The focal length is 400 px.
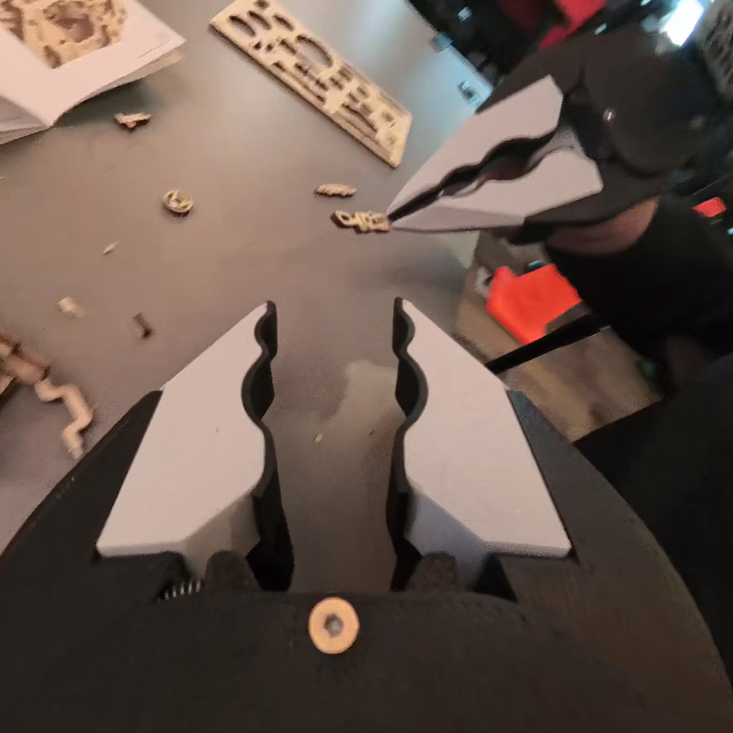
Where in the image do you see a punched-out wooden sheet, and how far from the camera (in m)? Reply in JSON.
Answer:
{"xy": [313, 76], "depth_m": 0.303}

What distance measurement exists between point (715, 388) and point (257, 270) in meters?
0.26

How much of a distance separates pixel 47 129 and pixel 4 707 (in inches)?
8.56

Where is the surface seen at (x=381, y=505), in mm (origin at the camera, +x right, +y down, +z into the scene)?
(6, 66, 198)

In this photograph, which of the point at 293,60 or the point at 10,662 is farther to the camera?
the point at 293,60

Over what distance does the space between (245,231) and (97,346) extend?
100 millimetres

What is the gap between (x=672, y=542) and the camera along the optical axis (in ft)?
0.66

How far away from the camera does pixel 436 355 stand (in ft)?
0.35

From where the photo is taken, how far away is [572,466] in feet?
0.26

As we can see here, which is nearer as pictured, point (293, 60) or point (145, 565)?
point (145, 565)

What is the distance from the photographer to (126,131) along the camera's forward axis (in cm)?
19.0

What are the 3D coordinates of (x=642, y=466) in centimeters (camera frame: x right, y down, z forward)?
(15.4, 5.5, 24.2)

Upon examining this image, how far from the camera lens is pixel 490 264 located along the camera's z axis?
1.82 m

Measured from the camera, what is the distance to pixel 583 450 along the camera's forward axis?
279 mm

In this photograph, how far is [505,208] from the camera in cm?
19.8

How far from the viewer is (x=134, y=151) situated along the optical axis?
0.19 m

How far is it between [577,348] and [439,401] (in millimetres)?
2155

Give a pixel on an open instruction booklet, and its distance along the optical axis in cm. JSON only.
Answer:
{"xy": [13, 3], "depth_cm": 16.5}

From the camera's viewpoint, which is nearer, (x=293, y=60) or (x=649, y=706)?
(x=649, y=706)
